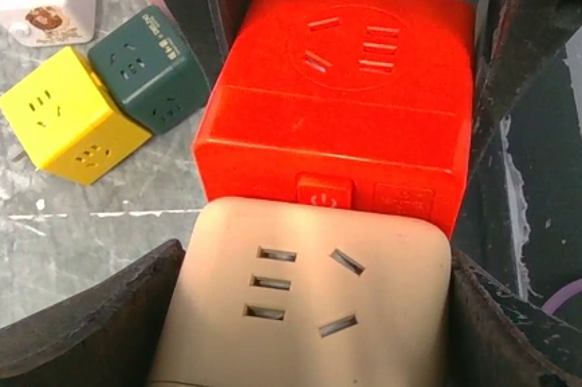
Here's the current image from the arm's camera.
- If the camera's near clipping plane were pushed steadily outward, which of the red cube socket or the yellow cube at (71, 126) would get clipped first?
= the red cube socket
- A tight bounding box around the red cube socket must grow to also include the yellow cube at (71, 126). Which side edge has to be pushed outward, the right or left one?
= left
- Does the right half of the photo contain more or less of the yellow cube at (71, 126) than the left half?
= less
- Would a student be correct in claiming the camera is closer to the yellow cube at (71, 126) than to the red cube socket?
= no
